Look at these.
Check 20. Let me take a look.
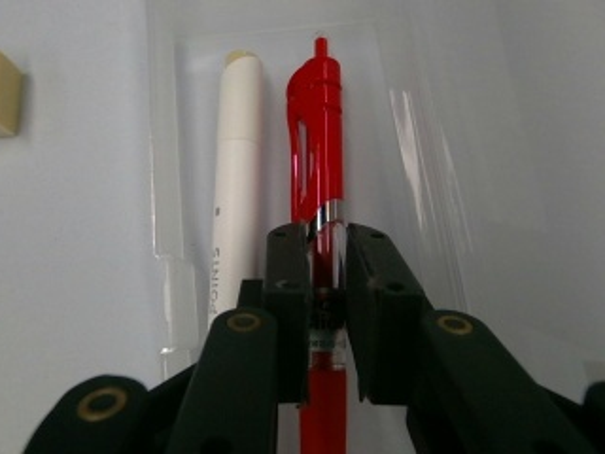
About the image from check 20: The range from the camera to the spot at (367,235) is 8.7 cm.
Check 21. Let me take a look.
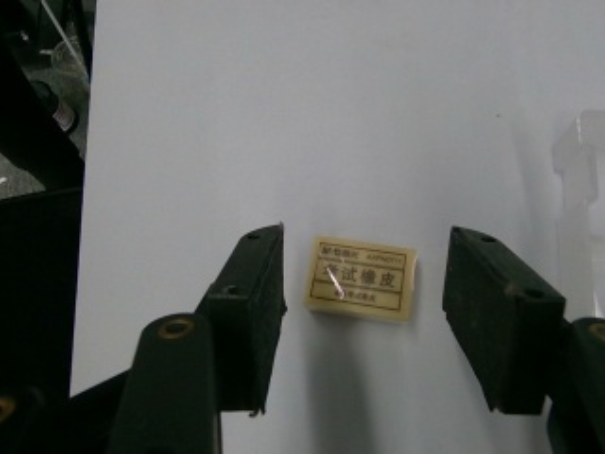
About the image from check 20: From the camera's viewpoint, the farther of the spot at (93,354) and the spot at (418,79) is the spot at (418,79).
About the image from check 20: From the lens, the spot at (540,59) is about 13.4 cm away.
